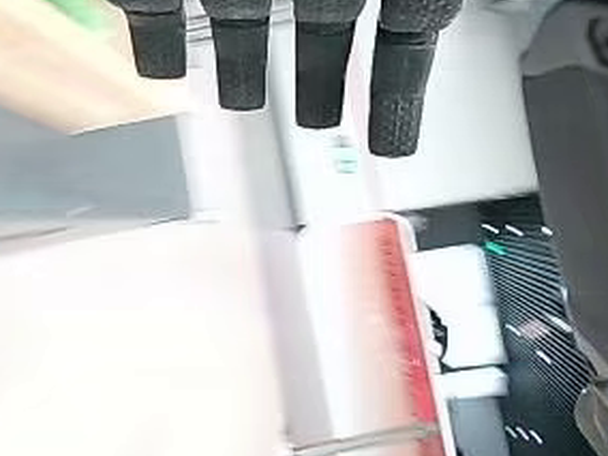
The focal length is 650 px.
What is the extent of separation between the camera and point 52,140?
2.202 feet

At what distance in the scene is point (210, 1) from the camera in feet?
0.416

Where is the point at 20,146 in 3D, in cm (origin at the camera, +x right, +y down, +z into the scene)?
(-27.2, -7.9, 60.4)

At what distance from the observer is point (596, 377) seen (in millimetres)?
102

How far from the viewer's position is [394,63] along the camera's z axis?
0.149 meters

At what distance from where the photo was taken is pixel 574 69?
0.229ft

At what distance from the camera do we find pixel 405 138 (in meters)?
0.173

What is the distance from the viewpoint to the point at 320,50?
0.490 ft

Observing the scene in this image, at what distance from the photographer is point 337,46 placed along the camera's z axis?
0.484 ft

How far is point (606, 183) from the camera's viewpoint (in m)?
0.075
